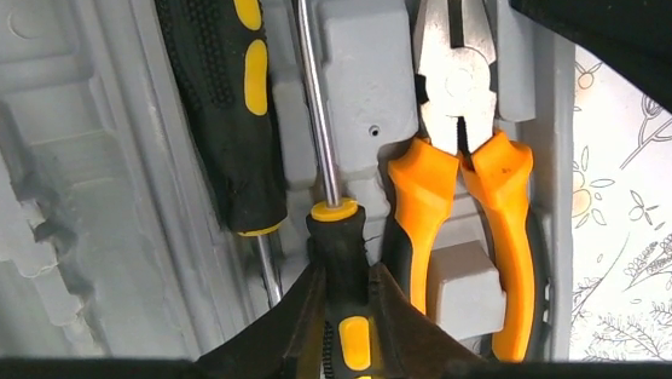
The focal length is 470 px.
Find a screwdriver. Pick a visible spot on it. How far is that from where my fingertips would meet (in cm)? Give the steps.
Where the fingertips would meet: pixel (344, 274), depth ≈ 14.9 cm
Screwdriver: pixel (207, 3), depth ≈ 10.9 cm
Ahead = object depth − fingertip depth = 10.9 − 14.9 = -4.0 cm
Right of the fingertips ≈ -3.1 cm
Down from the fingertips ≈ -6.8 cm
Straight-line distance = √(ahead² + right² + down²) = √((-4.0)² + (-3.1)² + (-6.8)²) = 8.5 cm
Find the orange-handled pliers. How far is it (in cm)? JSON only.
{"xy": [455, 51], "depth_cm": 12.9}
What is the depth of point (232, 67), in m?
0.116
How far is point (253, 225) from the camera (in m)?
0.131
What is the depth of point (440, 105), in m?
0.133
